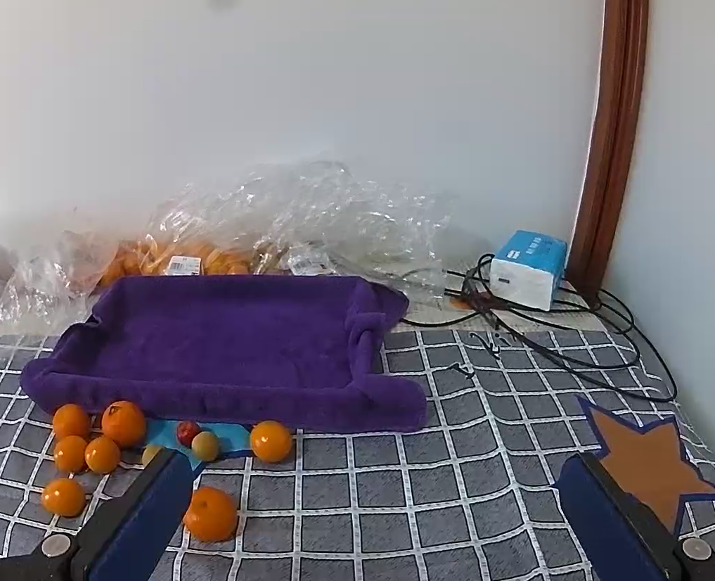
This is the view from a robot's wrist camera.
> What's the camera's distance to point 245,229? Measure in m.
0.615
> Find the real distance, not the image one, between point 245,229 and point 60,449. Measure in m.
0.402
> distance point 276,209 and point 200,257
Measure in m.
0.129
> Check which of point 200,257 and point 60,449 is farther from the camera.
point 200,257
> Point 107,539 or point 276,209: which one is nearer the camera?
point 107,539
